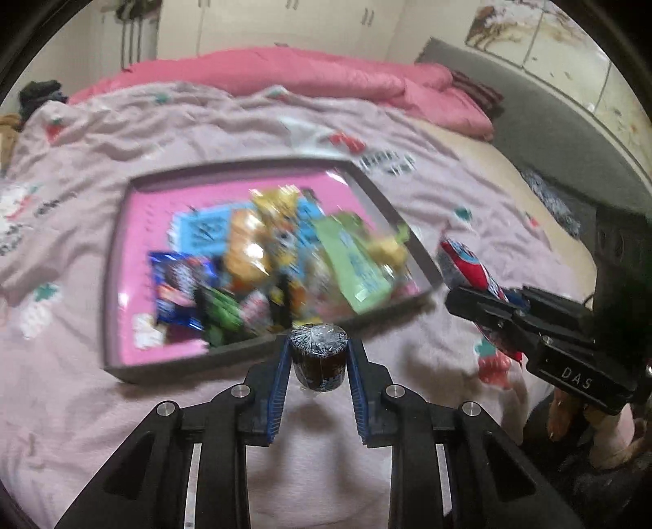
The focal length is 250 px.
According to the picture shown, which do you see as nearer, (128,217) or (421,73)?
(128,217)

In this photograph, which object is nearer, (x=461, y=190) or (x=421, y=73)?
(x=461, y=190)

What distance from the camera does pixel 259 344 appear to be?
0.159 meters

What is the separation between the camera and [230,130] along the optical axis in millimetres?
356

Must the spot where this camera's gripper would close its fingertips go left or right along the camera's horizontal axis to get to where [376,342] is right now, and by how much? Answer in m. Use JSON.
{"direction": "right", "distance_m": 0.049}

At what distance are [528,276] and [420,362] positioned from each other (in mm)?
279

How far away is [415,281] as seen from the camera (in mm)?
256

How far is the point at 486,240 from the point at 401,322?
0.262 meters

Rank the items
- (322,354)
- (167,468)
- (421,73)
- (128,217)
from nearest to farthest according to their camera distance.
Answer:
1. (167,468)
2. (322,354)
3. (128,217)
4. (421,73)

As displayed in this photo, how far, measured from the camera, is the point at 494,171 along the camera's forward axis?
27.50 inches

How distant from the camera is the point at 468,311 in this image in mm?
134

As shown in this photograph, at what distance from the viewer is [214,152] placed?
31.3cm

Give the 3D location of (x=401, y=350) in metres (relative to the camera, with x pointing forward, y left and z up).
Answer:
(0.211, -0.073, -0.064)

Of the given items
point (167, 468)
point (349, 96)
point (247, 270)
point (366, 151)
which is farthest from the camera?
point (349, 96)

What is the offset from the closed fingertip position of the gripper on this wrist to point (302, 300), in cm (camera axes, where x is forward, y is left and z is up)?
(5.8, 1.4, 1.8)

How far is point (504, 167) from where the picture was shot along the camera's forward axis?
0.839m

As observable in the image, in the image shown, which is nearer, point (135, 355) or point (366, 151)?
point (135, 355)

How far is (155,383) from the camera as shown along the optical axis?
5.66 inches

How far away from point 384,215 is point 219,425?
0.290 m

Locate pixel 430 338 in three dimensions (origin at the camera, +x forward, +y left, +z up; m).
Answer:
(0.223, -0.106, -0.058)

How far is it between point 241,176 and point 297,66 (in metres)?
0.574

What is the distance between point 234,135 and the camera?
352 mm

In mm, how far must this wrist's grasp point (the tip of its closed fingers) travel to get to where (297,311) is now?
59

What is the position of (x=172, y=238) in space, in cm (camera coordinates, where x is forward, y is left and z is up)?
(22.0, 15.0, 4.1)

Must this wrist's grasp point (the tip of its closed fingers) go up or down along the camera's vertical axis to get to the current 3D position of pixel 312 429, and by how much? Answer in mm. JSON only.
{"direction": "down", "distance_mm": 73}

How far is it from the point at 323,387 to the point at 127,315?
16.9cm

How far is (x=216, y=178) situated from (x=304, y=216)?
124 millimetres
